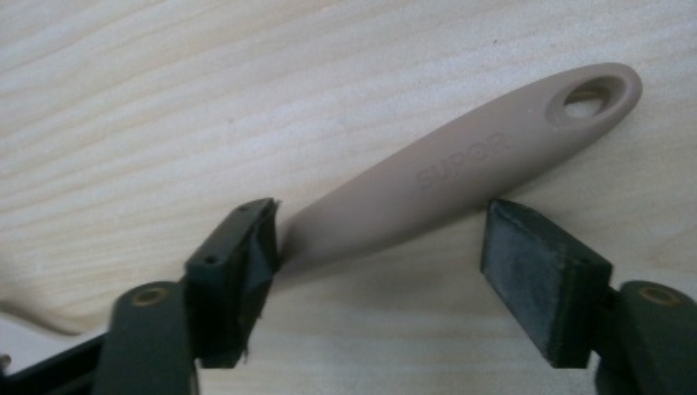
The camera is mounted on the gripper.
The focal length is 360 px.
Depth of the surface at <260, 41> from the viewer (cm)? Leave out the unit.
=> 14.0
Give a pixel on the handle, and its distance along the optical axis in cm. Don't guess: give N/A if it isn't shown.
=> <461, 170>, 11.0 cm
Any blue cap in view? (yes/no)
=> no
